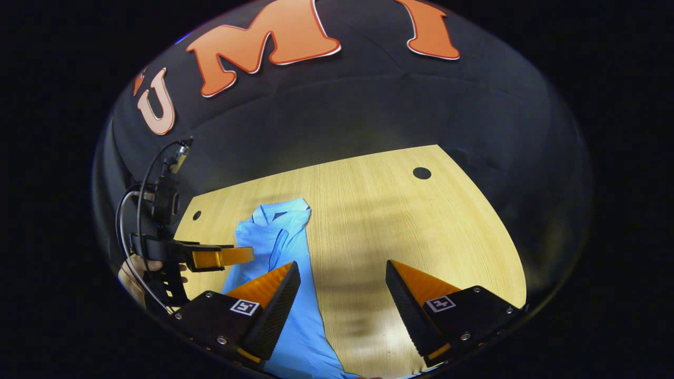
Estimate the distance from the camera to point (359, 113). No need to be exact.
around 40 centimeters
Estimate the distance from the camera to point (280, 276). No need to be exact.
around 11 centimeters
Estimate the distance from the camera to point (267, 73). No need to be exact.
around 26 centimeters
Estimate the distance from the camera to point (388, 197). No need to be exact.
around 41 centimeters
